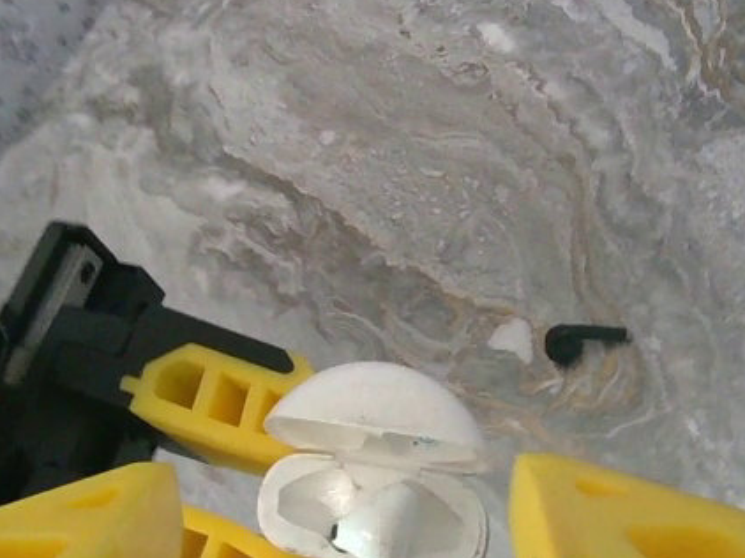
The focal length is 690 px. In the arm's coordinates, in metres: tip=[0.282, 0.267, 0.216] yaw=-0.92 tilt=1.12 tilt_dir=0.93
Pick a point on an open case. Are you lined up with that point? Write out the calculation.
Open case: pixel (371, 504)
Where the gripper would land if lowered vertically: (492, 552)
Offset right in the picture ≈ -0.018 m
Offset up in the picture ≈ 0.009 m
Picture right, in the arm's axes = (cos(yaw), sin(yaw)) = (cos(-0.92), sin(-0.92)) = (0.606, -0.796)
Picture up, in the arm's axes = (-sin(yaw), cos(yaw)) = (0.796, 0.606)
Move = offset right × picture right + offset up × picture up = -0.018 × (0.606, -0.796) + 0.009 × (0.796, 0.606) = (-0.004, 0.020) m
Target = tip + move = (0.282, 0.267) + (-0.004, 0.020) = (0.278, 0.287) m
Length of the move = √((-0.004)² + 0.020²) = 0.02040 m
Lined up (within 0.02 m)? 0.02040 ≥ 0.02, so no
